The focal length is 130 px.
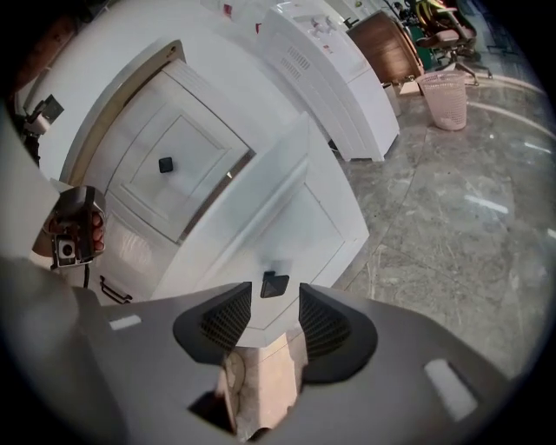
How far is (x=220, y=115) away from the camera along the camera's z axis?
236 millimetres

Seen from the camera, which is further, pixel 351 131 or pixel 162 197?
pixel 351 131

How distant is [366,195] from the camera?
51.1cm

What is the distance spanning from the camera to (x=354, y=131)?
0.525 meters

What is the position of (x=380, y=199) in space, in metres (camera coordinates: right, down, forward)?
(0.425, -0.082, 0.447)

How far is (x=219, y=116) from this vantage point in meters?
0.236

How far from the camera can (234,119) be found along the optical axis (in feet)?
0.822

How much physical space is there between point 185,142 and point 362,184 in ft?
2.308

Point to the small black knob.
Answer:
[274,284]

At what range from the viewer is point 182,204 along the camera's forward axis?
0.261 meters

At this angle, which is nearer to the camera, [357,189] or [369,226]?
[369,226]

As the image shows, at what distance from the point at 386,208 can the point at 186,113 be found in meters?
0.673

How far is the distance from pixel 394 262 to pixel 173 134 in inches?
25.89

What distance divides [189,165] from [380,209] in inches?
24.55

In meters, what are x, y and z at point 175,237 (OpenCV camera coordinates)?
(-0.239, 0.043, 0.265)

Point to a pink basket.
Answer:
(447, 98)

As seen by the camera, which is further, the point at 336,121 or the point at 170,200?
the point at 336,121

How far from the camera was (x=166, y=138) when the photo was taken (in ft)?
0.691

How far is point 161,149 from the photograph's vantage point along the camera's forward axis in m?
0.213
